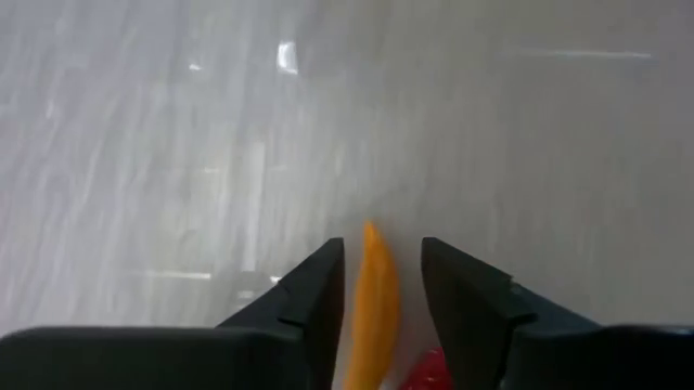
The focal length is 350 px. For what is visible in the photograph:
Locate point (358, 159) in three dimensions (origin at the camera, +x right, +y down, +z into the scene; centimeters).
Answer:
(0.3, -1.4, 12.7)

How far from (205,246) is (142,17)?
0.09 meters

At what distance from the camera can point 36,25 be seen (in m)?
0.13

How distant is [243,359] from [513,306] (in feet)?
0.17

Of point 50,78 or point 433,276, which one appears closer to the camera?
point 433,276

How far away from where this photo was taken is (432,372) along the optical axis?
0.362 feet

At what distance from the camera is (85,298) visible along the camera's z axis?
0.387 ft

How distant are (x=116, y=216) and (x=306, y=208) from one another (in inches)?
2.61

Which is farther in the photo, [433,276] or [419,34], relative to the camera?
[419,34]

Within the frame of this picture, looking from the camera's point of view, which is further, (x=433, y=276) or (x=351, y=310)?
(x=351, y=310)

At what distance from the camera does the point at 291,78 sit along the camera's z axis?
13.0 centimetres

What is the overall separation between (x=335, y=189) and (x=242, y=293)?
48 millimetres

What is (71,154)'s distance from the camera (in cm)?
12.4

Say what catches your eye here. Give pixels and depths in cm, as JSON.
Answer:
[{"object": "thin orange carrot-like stick", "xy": [375, 303], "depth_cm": 11.2}]

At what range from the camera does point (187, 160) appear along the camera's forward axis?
125 millimetres

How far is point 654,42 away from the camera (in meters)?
0.14

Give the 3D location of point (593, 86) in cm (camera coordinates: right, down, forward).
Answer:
(9.3, -4.3, 13.3)

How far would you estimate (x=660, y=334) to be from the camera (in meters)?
0.04
